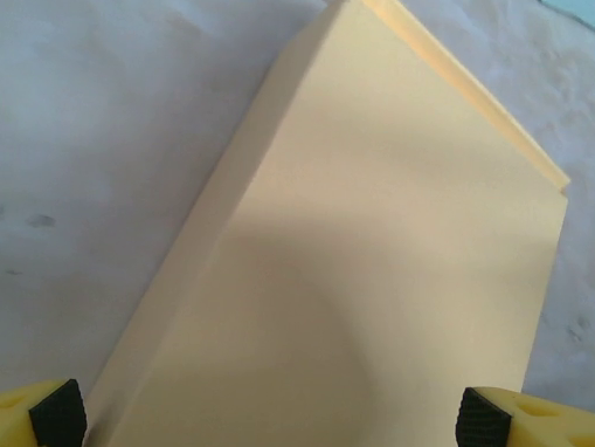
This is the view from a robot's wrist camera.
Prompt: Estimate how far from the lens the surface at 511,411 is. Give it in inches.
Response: Roughly 3.1in from the viewpoint.

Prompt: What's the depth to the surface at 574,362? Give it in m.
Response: The surface at 574,362 sits about 0.223m away.

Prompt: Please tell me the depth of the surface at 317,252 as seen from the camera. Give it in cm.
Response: Depth: 10.6cm.

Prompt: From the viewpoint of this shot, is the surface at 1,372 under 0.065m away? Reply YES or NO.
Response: NO

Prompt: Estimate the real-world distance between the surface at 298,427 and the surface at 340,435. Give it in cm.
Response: roughly 1.1cm

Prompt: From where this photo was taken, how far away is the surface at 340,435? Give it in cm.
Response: It's about 10.2cm away.

